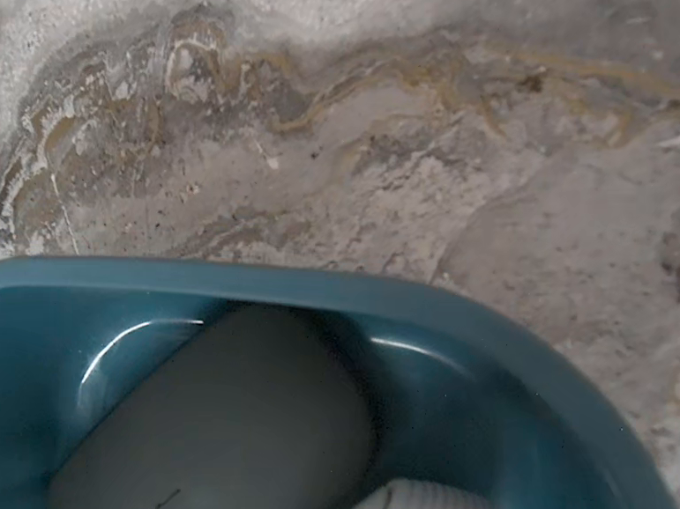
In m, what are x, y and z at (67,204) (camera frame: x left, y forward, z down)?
(0.091, 0.186, -0.016)

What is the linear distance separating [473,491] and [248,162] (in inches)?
4.08

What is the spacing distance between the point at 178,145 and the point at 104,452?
88 mm

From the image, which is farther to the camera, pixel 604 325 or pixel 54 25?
pixel 54 25

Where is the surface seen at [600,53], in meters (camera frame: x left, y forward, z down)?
(-0.055, 0.156, -0.041)

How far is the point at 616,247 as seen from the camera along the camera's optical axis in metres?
0.156

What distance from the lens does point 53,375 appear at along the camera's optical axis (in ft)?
0.540

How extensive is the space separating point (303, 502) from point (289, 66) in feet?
0.360

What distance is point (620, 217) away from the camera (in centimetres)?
15.5

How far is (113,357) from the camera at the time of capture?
0.175 meters

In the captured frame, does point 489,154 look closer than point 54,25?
Yes

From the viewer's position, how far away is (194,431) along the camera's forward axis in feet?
0.502

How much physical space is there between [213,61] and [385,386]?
0.099m

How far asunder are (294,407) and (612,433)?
0.076 m

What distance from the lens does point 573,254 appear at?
6.19 inches

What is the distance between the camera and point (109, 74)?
182mm

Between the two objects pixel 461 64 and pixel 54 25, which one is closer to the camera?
pixel 461 64

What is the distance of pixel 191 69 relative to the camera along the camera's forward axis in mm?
176

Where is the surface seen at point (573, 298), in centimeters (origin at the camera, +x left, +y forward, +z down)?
(-5.3, 15.7, 1.1)

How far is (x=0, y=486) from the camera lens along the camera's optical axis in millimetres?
152

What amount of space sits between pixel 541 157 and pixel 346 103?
49 mm
